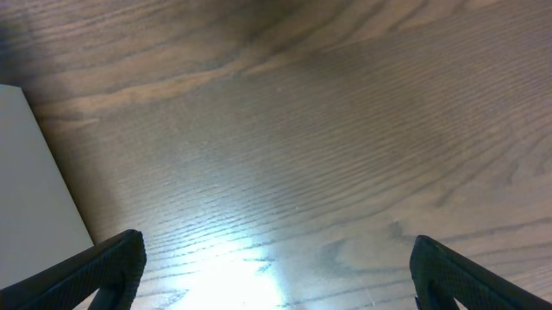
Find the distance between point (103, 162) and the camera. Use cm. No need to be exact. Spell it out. Twenty-six centimetres.
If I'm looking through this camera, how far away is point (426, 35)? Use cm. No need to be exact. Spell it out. Twenty-seven centimetres.
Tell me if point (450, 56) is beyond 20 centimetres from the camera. Yes.
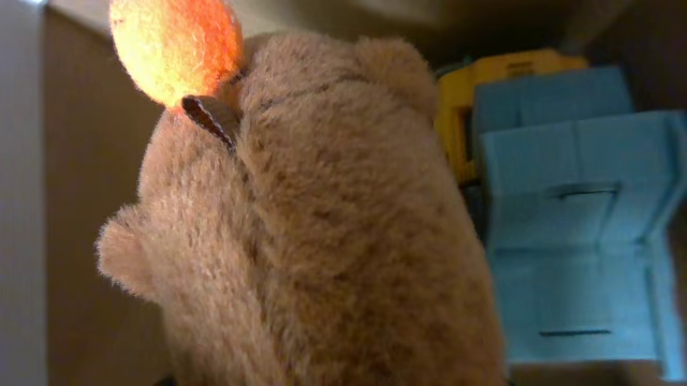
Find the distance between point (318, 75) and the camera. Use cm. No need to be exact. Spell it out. Eight centimetres.
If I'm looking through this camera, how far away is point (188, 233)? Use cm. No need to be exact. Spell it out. Seven centimetres.
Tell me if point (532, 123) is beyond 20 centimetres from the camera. No.
